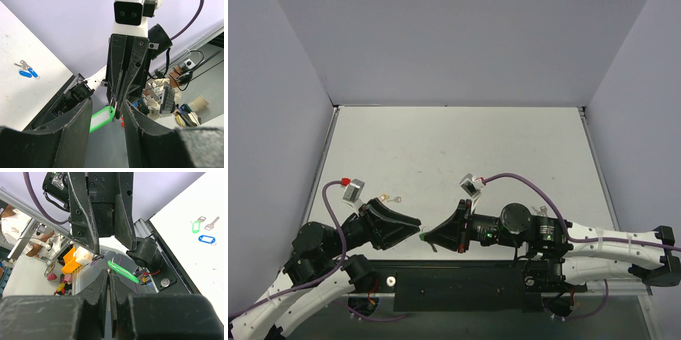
distance camera to the spot at pixel (82, 108) = 0.112 m
closer to viewer the spot at pixel (111, 67) vs the spot at pixel (12, 43) = the spot at pixel (111, 67)
distance camera to the spot at pixel (190, 73) = 0.613 m
larger camera distance the spot at pixel (152, 99) or the spot at pixel (169, 7) = the spot at pixel (152, 99)
the spot at pixel (74, 130) distance from viewpoint = 0.083 m
the spot at pixel (82, 108) / the spot at pixel (74, 130) distance = 0.030 m
